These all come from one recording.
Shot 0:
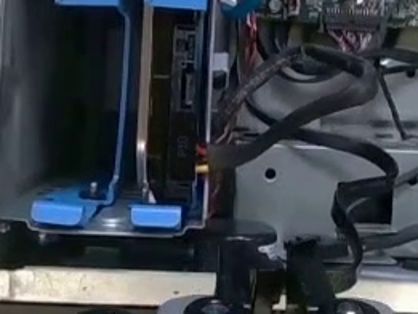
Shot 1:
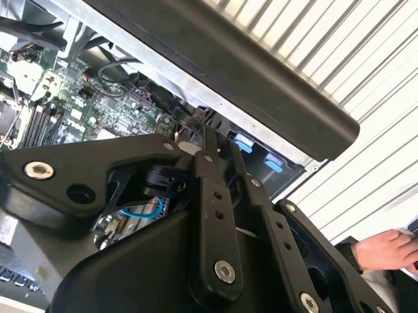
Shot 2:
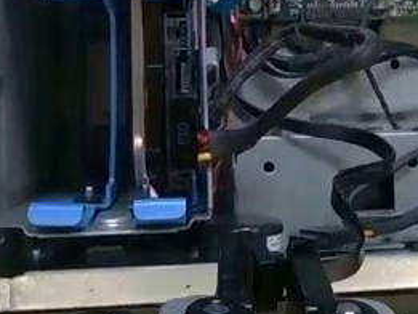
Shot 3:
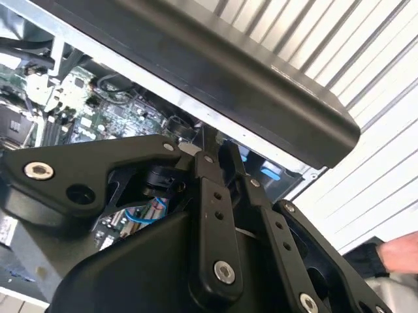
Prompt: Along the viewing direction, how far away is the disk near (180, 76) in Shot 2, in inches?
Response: 8.1 inches

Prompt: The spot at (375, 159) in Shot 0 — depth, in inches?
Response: 10.2 inches

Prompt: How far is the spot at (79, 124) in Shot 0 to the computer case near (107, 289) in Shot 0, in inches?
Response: 6.4 inches

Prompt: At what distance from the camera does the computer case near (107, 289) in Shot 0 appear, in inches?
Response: 7.9 inches

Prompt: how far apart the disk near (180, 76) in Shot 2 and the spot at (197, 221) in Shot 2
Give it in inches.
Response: 1.9 inches

